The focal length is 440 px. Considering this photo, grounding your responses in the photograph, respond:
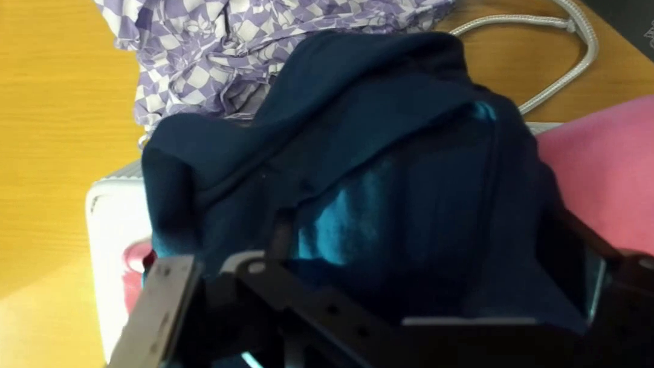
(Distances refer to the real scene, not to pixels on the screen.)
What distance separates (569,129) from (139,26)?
289mm

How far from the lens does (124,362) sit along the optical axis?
8.5 centimetres

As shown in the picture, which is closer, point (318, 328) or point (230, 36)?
point (318, 328)

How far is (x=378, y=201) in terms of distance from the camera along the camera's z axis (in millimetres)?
167

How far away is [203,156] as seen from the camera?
19.9 cm

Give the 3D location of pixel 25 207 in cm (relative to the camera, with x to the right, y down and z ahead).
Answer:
(-29.9, 2.4, 45.0)

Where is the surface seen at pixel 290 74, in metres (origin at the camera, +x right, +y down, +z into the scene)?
(-0.018, -0.054, 0.216)

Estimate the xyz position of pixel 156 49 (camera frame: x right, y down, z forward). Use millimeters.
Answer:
(-137, -108, 358)

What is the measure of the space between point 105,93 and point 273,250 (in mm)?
342

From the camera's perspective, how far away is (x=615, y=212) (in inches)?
6.92

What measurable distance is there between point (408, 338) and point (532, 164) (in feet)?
0.362

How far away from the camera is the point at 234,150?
19.7 centimetres

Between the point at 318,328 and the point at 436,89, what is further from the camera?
the point at 436,89

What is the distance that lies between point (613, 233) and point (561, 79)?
7.39 inches

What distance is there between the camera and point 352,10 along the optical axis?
32.7 centimetres

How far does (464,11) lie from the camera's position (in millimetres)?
327

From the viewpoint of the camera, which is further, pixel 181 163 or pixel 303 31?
pixel 303 31

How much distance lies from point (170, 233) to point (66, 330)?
1.258 ft

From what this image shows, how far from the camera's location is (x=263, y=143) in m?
0.196

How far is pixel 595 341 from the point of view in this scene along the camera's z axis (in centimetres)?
7.9

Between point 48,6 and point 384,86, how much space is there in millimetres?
349

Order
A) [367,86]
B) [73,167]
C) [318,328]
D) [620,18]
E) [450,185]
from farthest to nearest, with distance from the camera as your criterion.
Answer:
1. [73,167]
2. [620,18]
3. [367,86]
4. [450,185]
5. [318,328]

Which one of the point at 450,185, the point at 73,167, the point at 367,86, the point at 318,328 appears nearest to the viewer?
the point at 318,328
